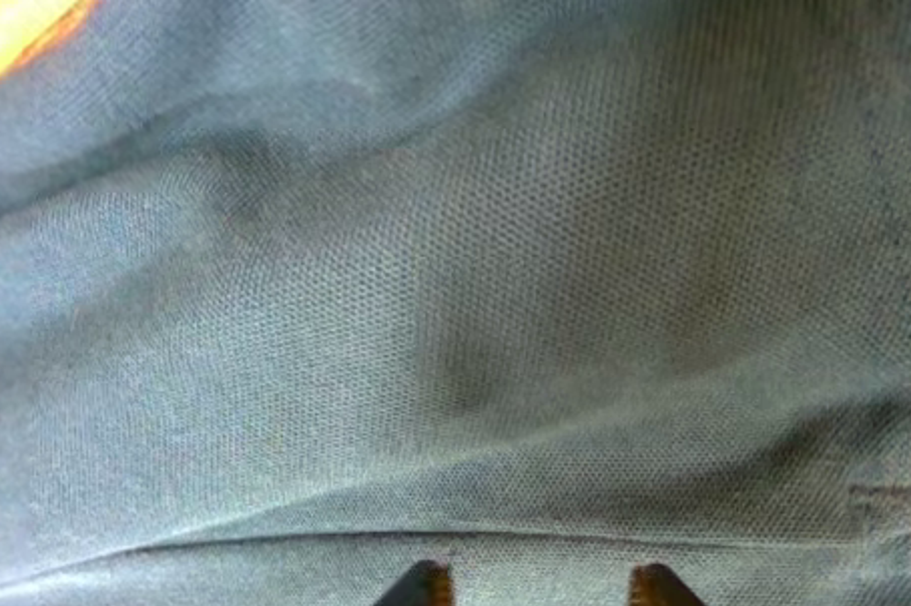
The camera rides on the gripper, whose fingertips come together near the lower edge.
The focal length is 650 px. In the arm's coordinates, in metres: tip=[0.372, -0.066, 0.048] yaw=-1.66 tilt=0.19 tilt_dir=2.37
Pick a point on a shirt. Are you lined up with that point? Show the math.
Shirt: at (506, 263)
Going straight down, the gripper lands at: (563, 424)
Gap right in the image: about -0.011 m
Gap up in the image: about 0.032 m
Image right, in the arm's axes = (cos(yaw), sin(yaw)) = (cos(-1.66), sin(-1.66)) = (-0.089, -0.996)
Image up, in the arm's axes = (-sin(yaw), cos(yaw)) = (0.996, -0.089)
Move = gap right * image right + gap up * image up = -0.011 * (-0.089, -0.996) + 0.032 * (0.996, -0.089) = (0.033, 0.008) m
New position = tip + move = (0.372, -0.066) + (0.033, 0.008) = (0.405, -0.058) m
Distance to move = sqrt(0.033^2 + 0.008^2) = 0.034 m
Lined up (within 0.02 m)? 0.034 >= 0.02, so no
